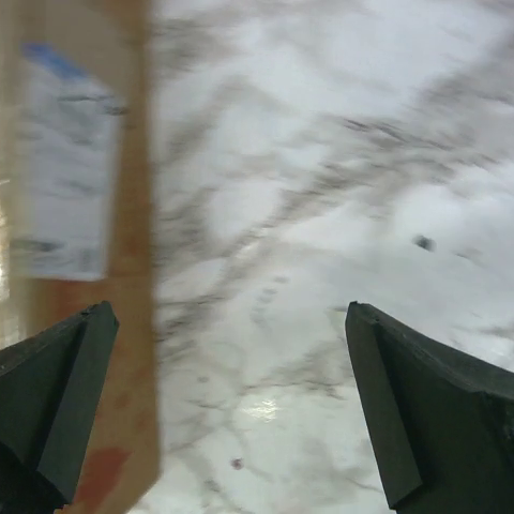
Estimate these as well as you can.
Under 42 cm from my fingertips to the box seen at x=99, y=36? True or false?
True
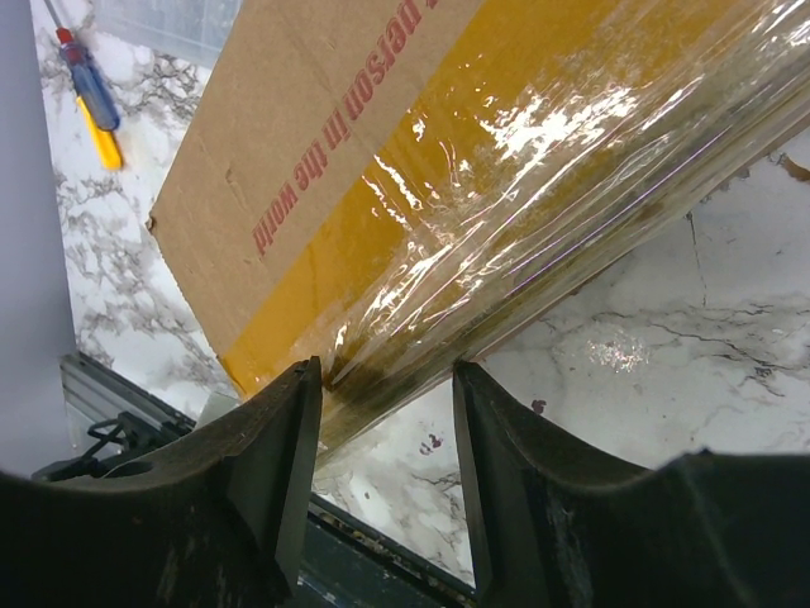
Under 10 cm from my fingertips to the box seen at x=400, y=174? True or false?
True
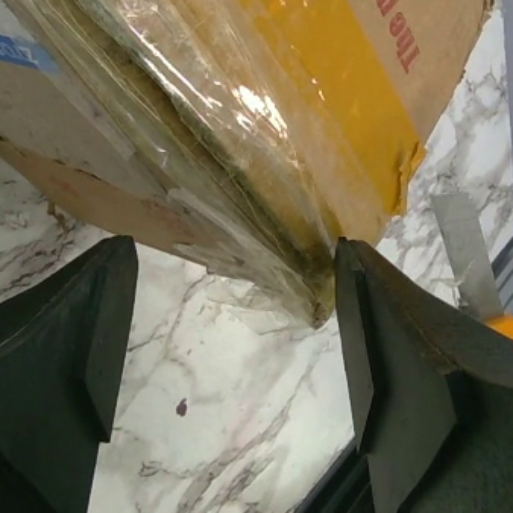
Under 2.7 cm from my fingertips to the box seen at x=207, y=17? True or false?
False
